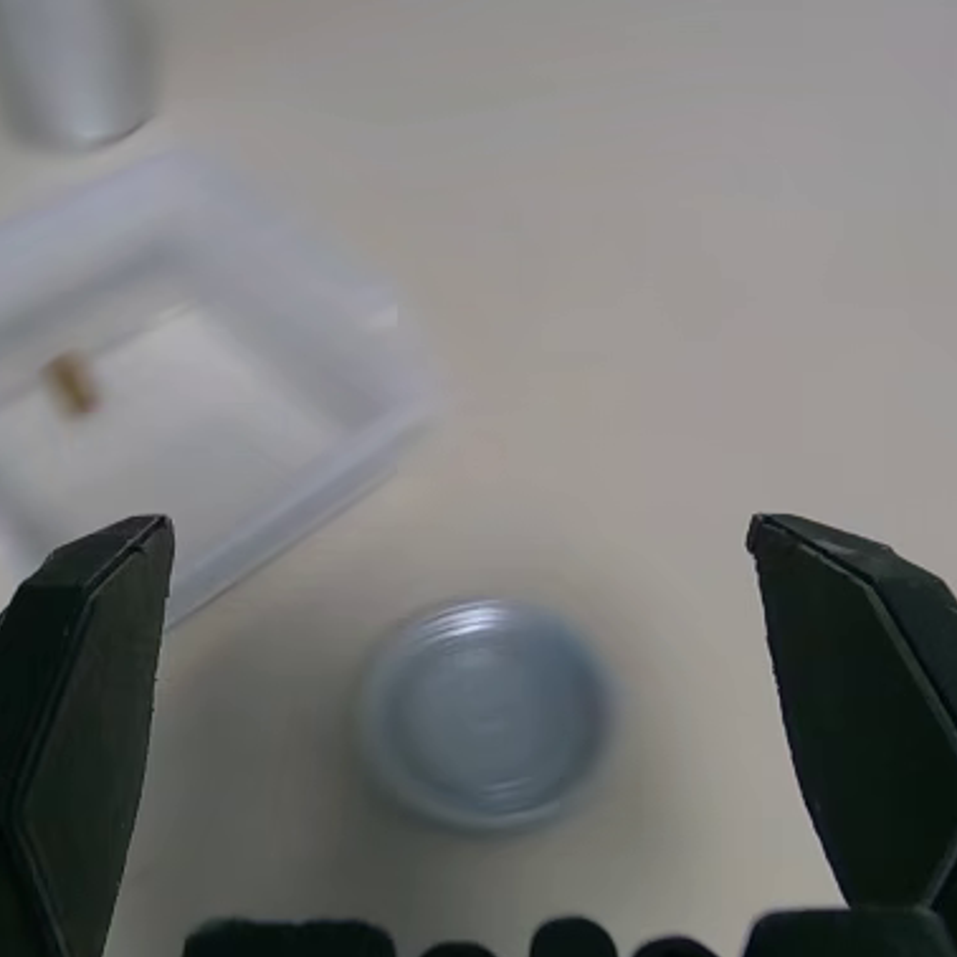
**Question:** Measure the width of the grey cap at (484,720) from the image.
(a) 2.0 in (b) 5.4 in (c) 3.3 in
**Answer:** a

